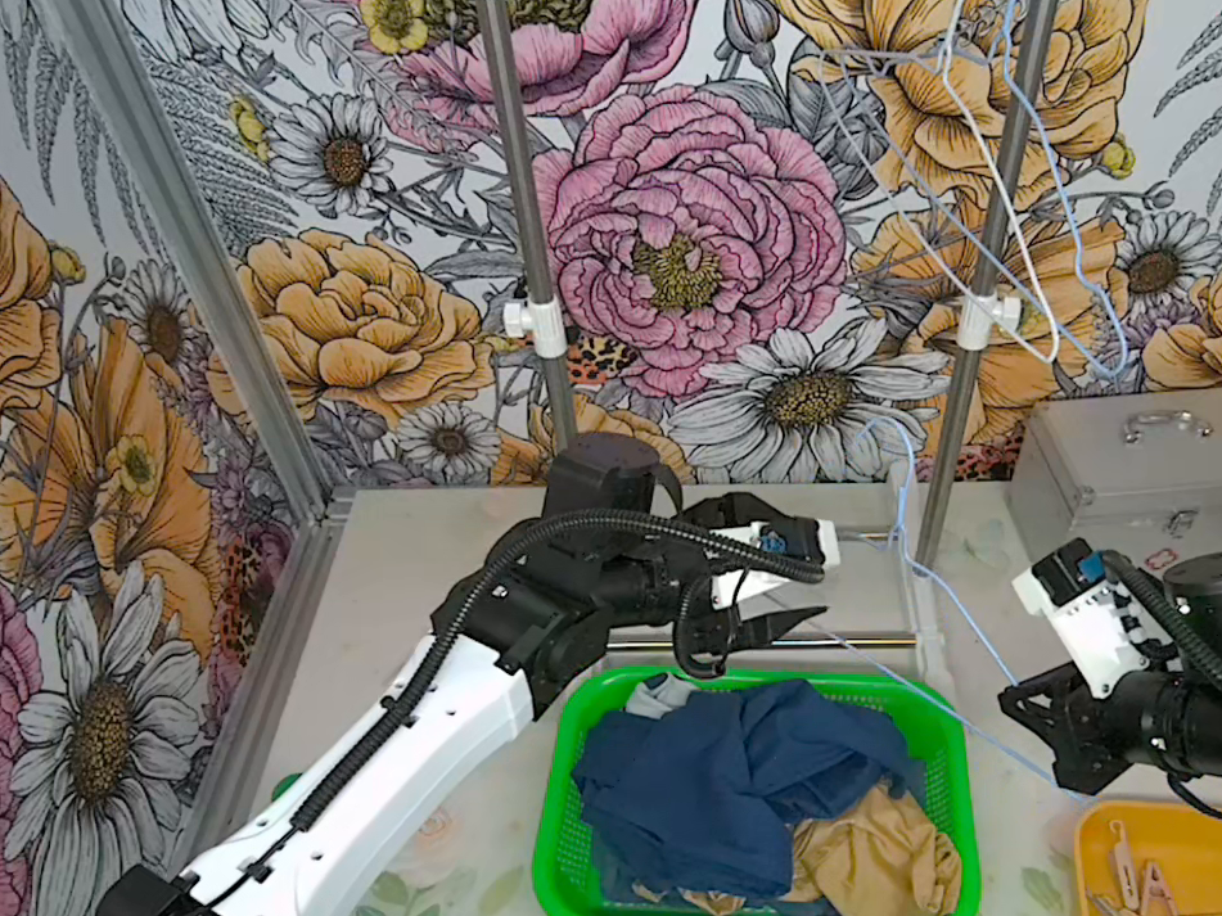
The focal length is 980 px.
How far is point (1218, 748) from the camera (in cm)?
53.4
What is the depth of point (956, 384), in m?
0.882
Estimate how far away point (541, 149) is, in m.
0.940
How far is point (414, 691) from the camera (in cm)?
50.9
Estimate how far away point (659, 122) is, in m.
0.924
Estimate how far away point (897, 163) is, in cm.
95.7
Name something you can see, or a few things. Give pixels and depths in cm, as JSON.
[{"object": "metal clothes rack", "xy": [990, 320], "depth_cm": 81.6}]
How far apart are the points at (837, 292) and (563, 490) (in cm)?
59.4
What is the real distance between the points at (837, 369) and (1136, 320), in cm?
33.7
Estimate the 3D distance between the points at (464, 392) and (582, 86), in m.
0.394
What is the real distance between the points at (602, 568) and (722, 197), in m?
0.552
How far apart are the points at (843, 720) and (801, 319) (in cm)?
48.0
